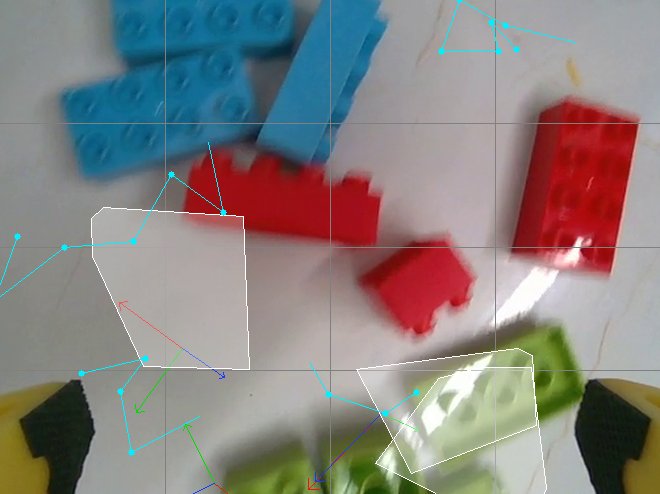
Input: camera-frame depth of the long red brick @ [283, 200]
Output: 168 mm.
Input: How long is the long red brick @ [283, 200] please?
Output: 63 mm.
